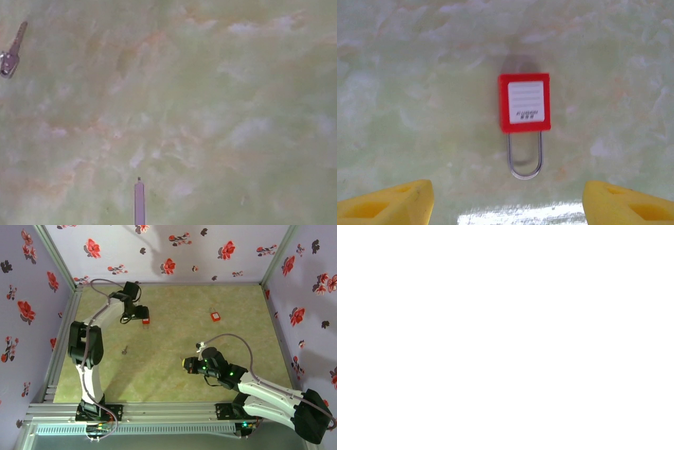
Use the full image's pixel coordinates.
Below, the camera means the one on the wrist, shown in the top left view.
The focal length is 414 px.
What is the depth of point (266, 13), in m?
0.20
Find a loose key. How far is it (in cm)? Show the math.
Pixel: (13, 49)
Edges: (1, 75), (27, 23)
Span in pixels = √((27 - 1)² + (75 - 23)²) = 58 px
Actual span ≈ 5.3 cm
Distance from the camera = focal length × actual span / span in pixels = 414 × 5.3 / 58 = 37.8 cm
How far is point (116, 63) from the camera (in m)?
0.28
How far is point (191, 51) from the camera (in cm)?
23.2
